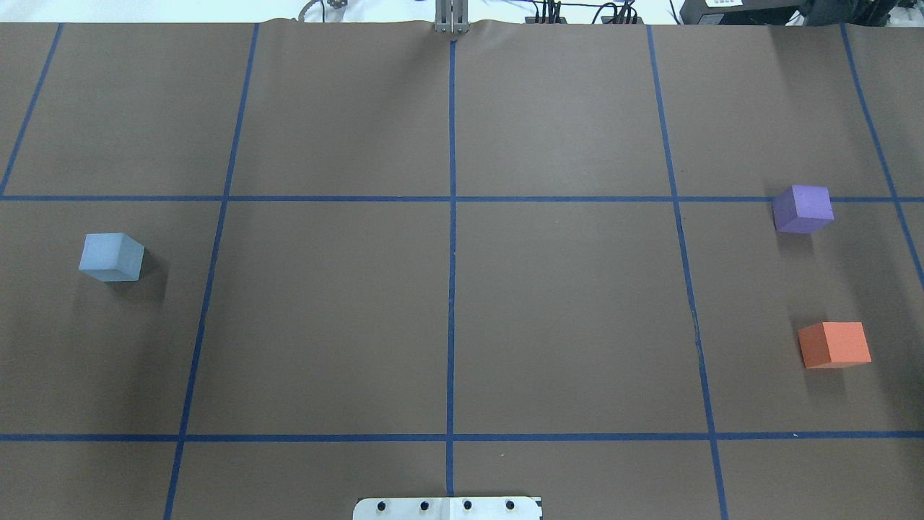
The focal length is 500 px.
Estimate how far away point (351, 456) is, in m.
0.748
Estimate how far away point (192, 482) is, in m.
0.732
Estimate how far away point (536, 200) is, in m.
0.902
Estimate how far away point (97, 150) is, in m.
0.927
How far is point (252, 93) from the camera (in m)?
0.973
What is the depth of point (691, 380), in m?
0.792
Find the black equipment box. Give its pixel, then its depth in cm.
(693, 12), 114.2 cm
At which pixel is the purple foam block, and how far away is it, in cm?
(797, 209), 83.6 cm
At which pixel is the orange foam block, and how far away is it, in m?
(832, 344), 0.755 m
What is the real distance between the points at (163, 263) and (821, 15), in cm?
146.1
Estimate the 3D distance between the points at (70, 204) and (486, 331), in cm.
76.1
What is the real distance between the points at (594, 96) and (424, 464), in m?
0.733
